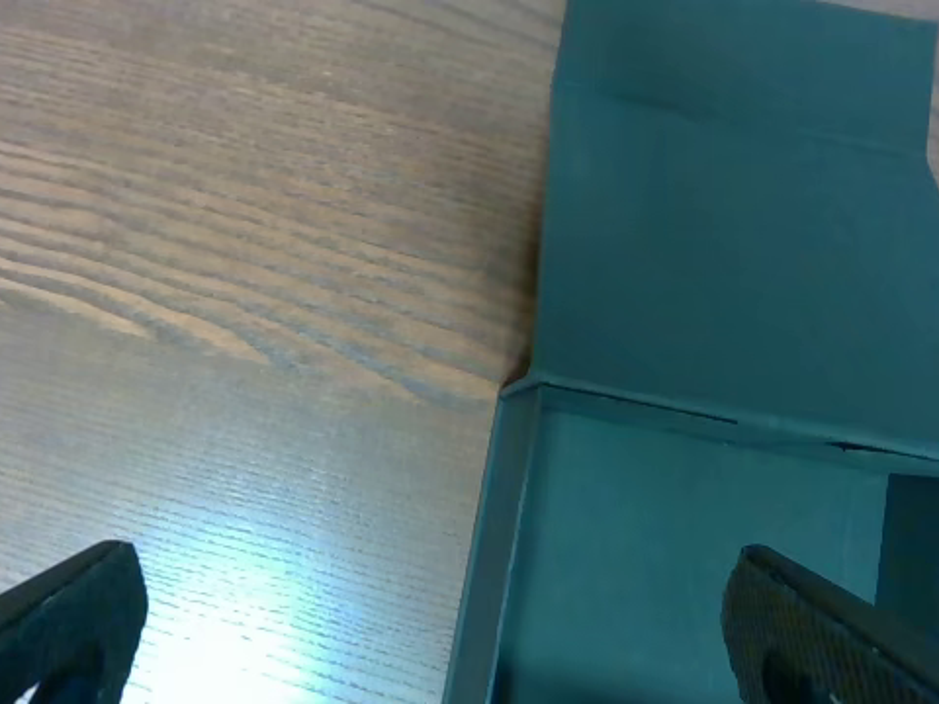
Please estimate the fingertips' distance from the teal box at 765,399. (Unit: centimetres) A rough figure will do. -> 19
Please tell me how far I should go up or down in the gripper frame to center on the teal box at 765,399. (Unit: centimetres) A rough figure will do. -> down 5
